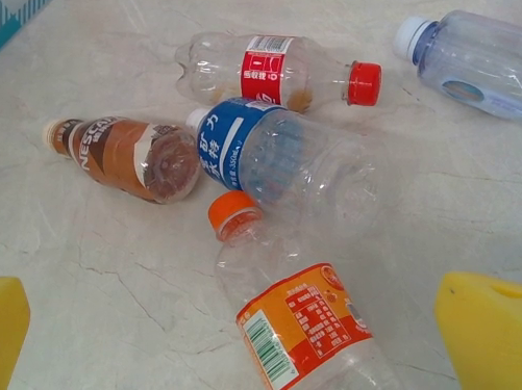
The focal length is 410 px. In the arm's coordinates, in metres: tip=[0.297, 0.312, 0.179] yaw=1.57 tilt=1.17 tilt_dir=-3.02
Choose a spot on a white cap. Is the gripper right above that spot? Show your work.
White cap: at (412, 39)
Going straight down, the gripper lands at: (304, 381)
Offset right in the image ≈ 0.103 m
Offset up in the image ≈ 0.209 m
Image right, in the arm's axes = (cos(yaw), sin(yaw)) = (cos(1.57), sin(1.57)) = (0.001, 1.000)
Image up, in the arm's axes = (-sin(yaw), cos(yaw)) = (-1.000, 0.001)
Move = offset right · image right + offset up · image up = 0.103 · (0.001, 1.000) + 0.209 · (-1.000, 0.001) = (-0.209, 0.103) m
Target = tip + move = (0.297, 0.312) + (-0.209, 0.103) = (0.088, 0.415) m
Distance to move = √((-0.209)² + 0.103²) = 0.233 m
Lined up (within 0.02 m)? 0.233 ≥ 0.02, so no
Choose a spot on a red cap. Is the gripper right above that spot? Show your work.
Red cap: at (366, 84)
Going straight down, the gripper lands at: (304, 381)
Offset right in the image ≈ 0.064 m
Offset up in the image ≈ 0.174 m
Image right, in the arm's axes = (cos(yaw), sin(yaw)) = (cos(1.57), sin(1.57)) = (0.001, 1.000)
Image up, in the arm's axes = (-sin(yaw), cos(yaw)) = (-1.000, 0.001)
Move = offset right · image right + offset up · image up = 0.064 · (0.001, 1.000) + 0.174 · (-1.000, 0.001) = (-0.174, 0.064) m
Target = tip + move = (0.297, 0.312) + (-0.174, 0.064) = (0.123, 0.376) m
Distance to move = √((-0.174)² + 0.064²) = 0.185 m
Lined up (within 0.02 m)? 0.185 ≥ 0.02, so no
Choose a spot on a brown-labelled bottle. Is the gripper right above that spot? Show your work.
Brown-labelled bottle: at (130, 160)
Going straight down, the gripper lands at: (304, 381)
Offset right in the image ≈ -0.097 m
Offset up in the image ≈ 0.133 m
Image right, in the arm's axes = (cos(yaw), sin(yaw)) = (cos(1.57), sin(1.57)) = (0.001, 1.000)
Image up, in the arm's axes = (-sin(yaw), cos(yaw)) = (-1.000, 0.001)
Move = offset right · image right + offset up · image up = -0.097 · (0.001, 1.000) + 0.133 · (-1.000, 0.001) = (-0.133, -0.097) m
Target = tip + move = (0.297, 0.312) + (-0.133, -0.097) = (0.164, 0.215) m
Distance to move = √((-0.133)² + (-0.097)²) = 0.165 m
Lined up (within 0.02 m)? 0.165 ≥ 0.02, so no
